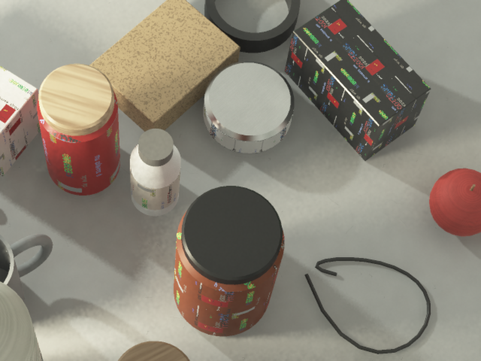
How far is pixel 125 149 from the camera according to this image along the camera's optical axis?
115.2 cm

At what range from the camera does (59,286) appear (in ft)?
3.585

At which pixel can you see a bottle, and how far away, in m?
[155,173], 1.050 m

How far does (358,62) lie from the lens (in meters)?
1.119

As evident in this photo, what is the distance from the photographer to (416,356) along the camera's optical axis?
1090mm

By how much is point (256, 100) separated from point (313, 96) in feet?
0.209

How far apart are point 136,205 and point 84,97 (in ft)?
0.480

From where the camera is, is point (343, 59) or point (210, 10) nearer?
point (343, 59)

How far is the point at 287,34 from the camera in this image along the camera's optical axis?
3.940 feet

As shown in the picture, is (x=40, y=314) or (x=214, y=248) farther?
(x=40, y=314)

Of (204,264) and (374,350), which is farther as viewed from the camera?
(374,350)

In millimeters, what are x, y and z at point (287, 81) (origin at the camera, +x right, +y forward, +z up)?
(45, 1158, 94)

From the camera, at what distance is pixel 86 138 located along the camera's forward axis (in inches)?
40.15

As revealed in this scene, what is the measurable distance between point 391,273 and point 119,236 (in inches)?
9.91

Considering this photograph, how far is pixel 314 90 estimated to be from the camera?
3.822ft

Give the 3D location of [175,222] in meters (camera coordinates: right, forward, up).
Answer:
(-0.060, 1.126, -0.038)

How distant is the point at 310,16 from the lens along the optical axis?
48.24 inches

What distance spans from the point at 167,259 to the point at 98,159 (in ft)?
0.387
